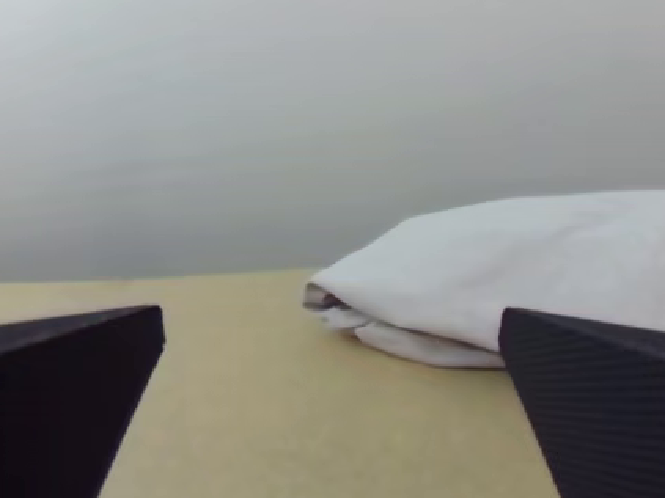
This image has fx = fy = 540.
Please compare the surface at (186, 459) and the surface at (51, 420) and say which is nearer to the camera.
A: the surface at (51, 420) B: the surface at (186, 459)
A
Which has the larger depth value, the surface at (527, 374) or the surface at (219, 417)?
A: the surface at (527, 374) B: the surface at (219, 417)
B
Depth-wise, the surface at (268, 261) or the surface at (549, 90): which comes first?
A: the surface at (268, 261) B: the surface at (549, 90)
B
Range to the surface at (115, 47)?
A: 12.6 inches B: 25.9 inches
B
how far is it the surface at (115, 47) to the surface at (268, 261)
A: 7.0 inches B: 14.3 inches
B
